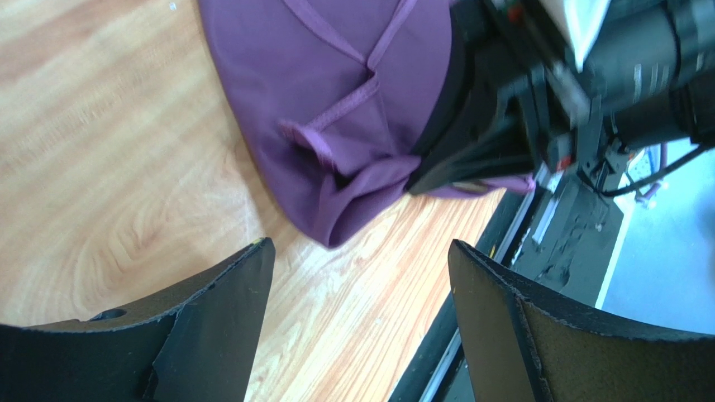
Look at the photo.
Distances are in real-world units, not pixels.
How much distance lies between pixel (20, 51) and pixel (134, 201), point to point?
I get 0.079 m.
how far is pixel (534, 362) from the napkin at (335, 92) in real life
approx 0.203 m
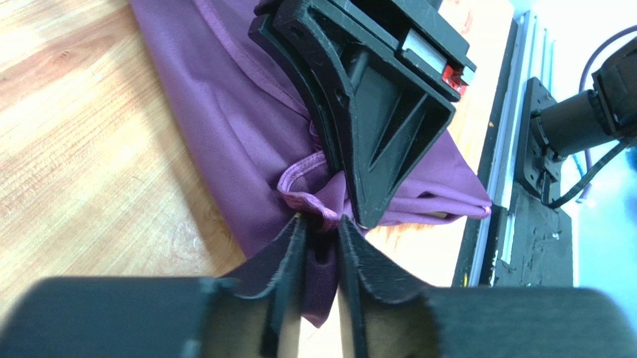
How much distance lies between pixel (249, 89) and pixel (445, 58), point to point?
I get 0.106 m.
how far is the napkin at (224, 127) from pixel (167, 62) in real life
approx 0.044 m
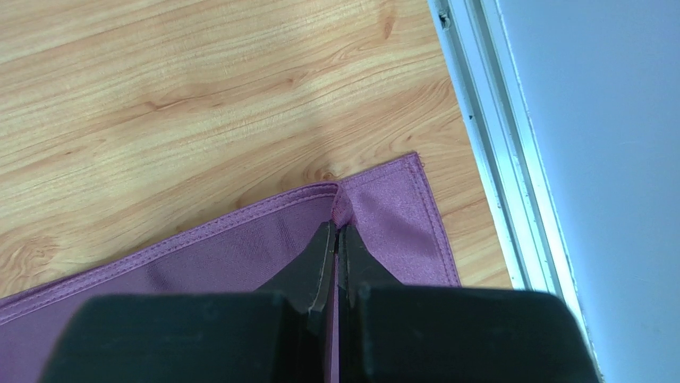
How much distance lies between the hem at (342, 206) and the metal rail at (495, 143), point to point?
I get 0.116 m.
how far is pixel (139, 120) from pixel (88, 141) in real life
approx 0.027 m
